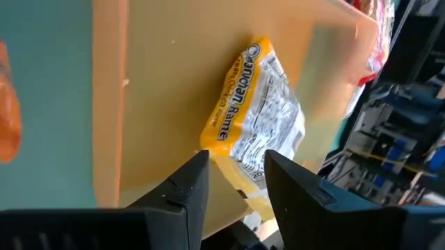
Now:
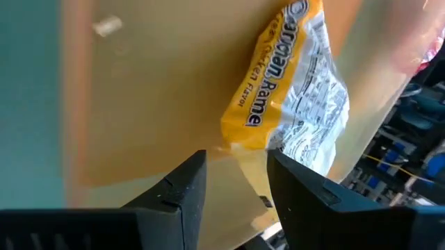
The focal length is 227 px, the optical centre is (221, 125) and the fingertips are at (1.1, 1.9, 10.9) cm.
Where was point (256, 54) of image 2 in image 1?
[224, 87]
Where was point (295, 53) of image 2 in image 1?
[252, 84]
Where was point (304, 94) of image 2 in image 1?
[259, 113]
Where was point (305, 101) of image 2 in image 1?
[261, 119]
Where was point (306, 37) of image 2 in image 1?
[261, 71]
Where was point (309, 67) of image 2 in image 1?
[262, 94]
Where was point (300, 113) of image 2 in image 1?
[257, 128]
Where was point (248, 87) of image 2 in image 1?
[218, 112]
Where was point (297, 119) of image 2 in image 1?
[253, 133]
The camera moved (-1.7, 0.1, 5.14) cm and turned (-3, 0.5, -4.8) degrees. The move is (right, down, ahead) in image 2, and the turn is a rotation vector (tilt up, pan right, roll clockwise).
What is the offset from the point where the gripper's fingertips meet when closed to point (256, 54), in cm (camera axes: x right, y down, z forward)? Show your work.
Match in image 1: (224, 87)
Lens distortion: small
Without the rotation = (224, 87) rotated by (3, -0.5, 4.8) degrees = (226, 75)
Disparity in x = 226 − 256 = -30 px
Pixels from centre = 226 − 221 = 5 px
Depth = (focal length × move right − pixels from centre × move ahead) / disparity = (227 × (-1.7) − 5 × 5.14) / (-30) = (-385.9 − 25.7) / (-30) = -411.6 / (-30) = 13.7 cm
Right of the camera = (x − centre x) × depth / focal length = (256 − 221) × 13.7 / 227 = 2.1 cm
Down from the camera = (y − centre y) × depth / focal length = (54 − 125) × 13.7 / 227 = -4.3 cm
From the fingertips = (right, down, depth) − fingertips = (2.1, -4.3, 13.7) − (1.1, 1.9, 10.9) = (1.0, -6.2, 2.8) cm
Is that point where the fingertips would close? no
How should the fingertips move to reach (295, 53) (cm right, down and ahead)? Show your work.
Match in image 1: (252, 84)
Lens distortion: small
Without the rotation = (252, 84) rotated by (3, -0.5, 4.8) degrees = (254, 74)
Disparity in x = 254 − 295 = -41 px
Pixels from centre = 254 − 221 = 33 px
Depth = (focal length × move right − pixels from centre × move ahead) / disparity = (227 × (-1.7) − 33 × 5.14) / (-41) = (-385.9 − 169.62) / (-41) = -555.52 / (-41) = 13.5 cm
Right of the camera = (x − centre x) × depth / focal length = (295 − 221) × 13.5 / 227 = 4.4 cm
Down from the camera = (y − centre y) × depth / focal length = (53 − 125) × 13.5 / 227 = -4.3 cm
From the fingertips = (right, down, depth) − fingertips = (4.4, -4.3, 13.5) − (1.1, 1.9, 10.9) = (3.3, -6.2, 2.6) cm
Is that point where the fingertips would close? no
